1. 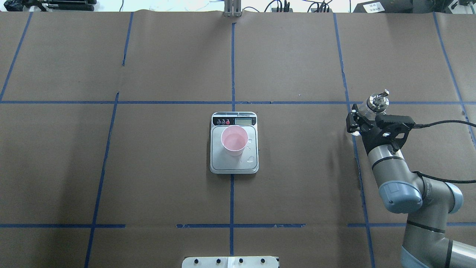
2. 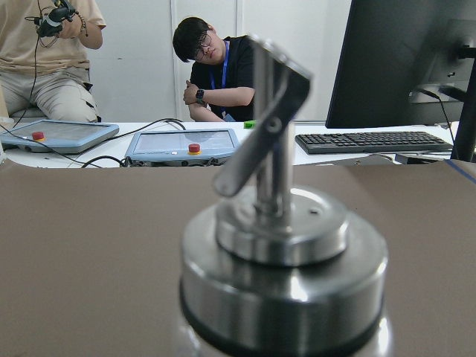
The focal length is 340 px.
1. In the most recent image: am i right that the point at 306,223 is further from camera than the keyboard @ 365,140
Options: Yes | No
No
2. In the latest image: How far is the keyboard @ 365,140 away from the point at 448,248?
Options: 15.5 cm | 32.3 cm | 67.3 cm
67.3 cm
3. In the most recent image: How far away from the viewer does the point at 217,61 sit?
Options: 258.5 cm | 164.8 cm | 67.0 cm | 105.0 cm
164.8 cm
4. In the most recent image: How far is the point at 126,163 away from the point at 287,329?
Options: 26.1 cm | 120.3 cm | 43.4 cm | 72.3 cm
72.3 cm
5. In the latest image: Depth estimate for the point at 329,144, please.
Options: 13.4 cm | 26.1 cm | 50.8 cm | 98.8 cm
98.8 cm
